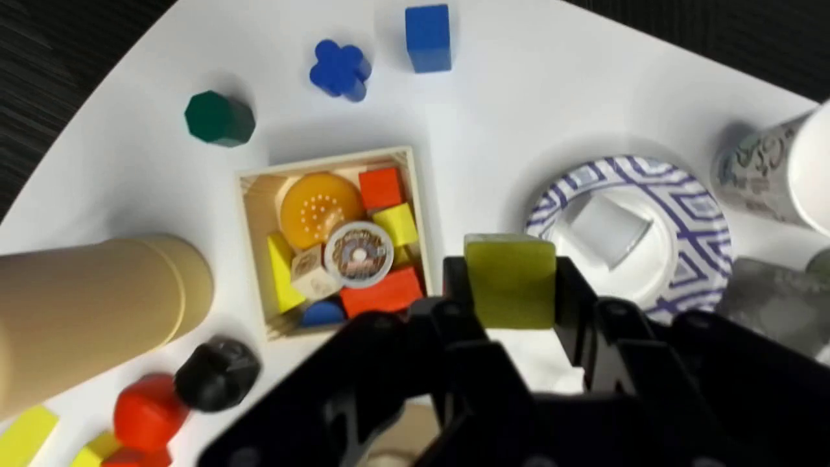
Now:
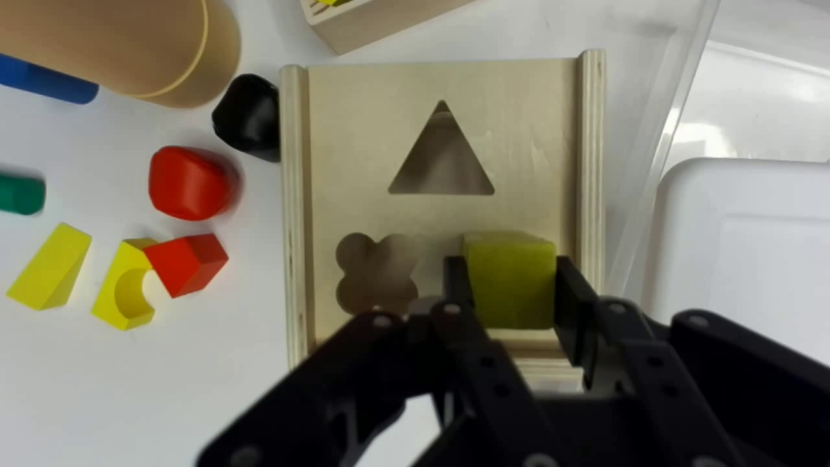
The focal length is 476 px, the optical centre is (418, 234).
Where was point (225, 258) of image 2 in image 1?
[169, 463]
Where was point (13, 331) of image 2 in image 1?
out of view
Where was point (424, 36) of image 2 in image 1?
hidden
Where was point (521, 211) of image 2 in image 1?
out of view
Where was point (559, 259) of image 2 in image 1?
on the gripper
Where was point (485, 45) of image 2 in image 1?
hidden
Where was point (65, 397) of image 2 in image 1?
out of view
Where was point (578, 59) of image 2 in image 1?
out of view
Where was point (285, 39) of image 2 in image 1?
[251, 299]
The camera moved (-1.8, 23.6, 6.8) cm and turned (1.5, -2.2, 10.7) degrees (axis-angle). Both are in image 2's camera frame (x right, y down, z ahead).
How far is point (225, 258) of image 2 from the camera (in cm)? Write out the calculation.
In image 1: (169, 463)
Lens distortion: small
With the camera's turn undone = (169, 463) rotated by (-1.5, 2.2, -10.7) degrees = (236, 515)
Parallax in y = 515 − 258 = 257 px
Pixels from centre = 515 − 234 = 281 px
Depth = (focal length × move down − pixels from centre × move ahead) ÷ parallax = (476 × 23.6 − 281 × 6.8) ÷ 257 = (11233.6 − 1910.8) ÷ 257 = 9322.8 ÷ 257 = 36.3 cm
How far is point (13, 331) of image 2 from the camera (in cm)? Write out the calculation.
In image 1: out of view, so can't triangulate
Depth by eye ≈ 39.1 cm
